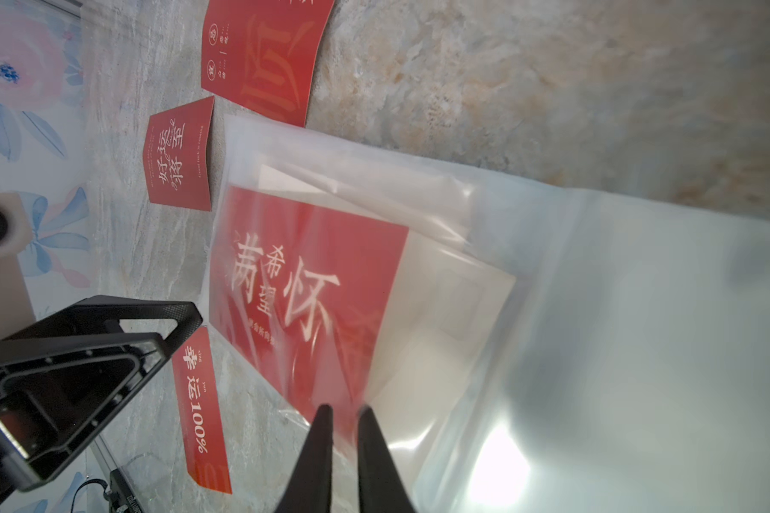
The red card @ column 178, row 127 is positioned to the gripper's left.
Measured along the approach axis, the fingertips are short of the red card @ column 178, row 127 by 24.2 centimeters.
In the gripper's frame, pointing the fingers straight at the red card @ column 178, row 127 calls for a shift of 17.1 centimeters left and 6.8 centimeters up.
